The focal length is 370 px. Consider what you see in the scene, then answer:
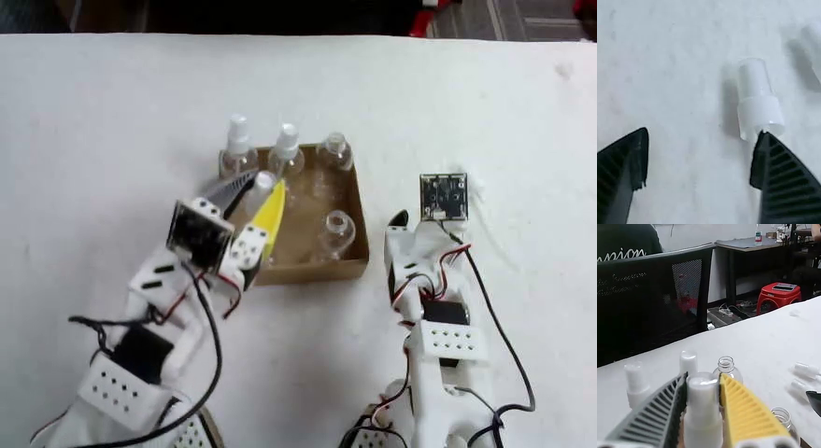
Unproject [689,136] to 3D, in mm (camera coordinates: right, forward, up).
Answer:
(-11, 198, -13)

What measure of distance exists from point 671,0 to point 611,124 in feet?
0.309

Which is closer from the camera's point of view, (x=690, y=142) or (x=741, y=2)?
(x=690, y=142)

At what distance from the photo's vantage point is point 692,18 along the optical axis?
0.233 meters

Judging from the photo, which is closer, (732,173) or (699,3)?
(732,173)

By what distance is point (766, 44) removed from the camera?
0.762ft

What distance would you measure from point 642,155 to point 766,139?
44 mm

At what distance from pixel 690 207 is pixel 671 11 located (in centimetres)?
12.3

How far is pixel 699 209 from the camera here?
0.595 ft

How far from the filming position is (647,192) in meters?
0.181

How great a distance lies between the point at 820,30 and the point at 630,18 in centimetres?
11.3

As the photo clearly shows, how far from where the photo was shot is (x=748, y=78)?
20.1cm

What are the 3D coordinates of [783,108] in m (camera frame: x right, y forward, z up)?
(0.041, 0.213, 0.002)

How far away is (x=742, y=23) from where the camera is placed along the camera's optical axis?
0.237 metres

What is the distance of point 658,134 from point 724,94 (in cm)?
4.5

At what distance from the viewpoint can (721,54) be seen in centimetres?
22.4

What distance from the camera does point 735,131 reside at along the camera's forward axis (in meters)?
0.203

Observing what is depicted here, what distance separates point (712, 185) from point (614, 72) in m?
0.084

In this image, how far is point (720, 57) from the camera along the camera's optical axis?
0.223 m

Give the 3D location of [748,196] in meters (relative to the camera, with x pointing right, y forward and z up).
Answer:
(0.019, 0.188, -0.041)
